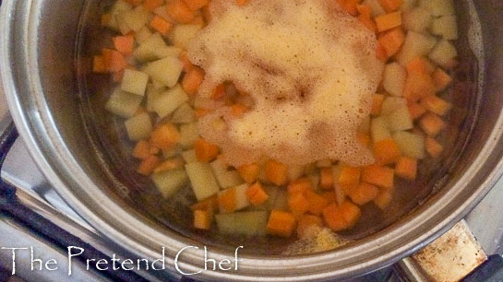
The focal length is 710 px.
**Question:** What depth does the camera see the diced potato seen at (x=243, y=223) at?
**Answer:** About 36.1 cm.

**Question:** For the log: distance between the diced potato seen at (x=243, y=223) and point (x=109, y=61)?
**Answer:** About 11.7 cm.

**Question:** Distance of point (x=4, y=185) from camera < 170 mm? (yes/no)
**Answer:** No.

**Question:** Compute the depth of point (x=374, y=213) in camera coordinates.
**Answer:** About 36.3 cm.

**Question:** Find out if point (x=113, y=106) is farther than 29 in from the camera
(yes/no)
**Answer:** No.

